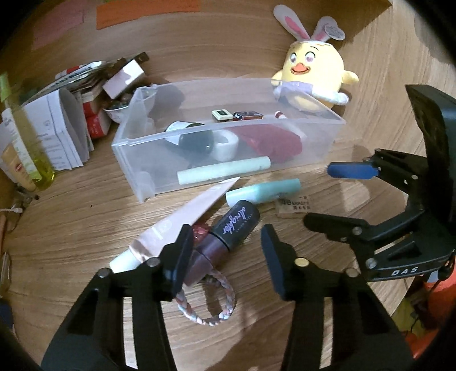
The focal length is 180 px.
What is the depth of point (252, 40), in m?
0.297
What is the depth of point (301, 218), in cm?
17.0
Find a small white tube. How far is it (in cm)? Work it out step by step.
Location: (225, 169)
Opposite edges: (177, 178), (270, 161)
Apparent span = √((270 − 177)² + (178 − 161)²) = 95 px
True span ≈ 10.5 cm
Depth = focal length × true span ÷ apparent span = 180 × 10.5 ÷ 95 = 19.9 cm
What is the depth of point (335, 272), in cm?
6.5
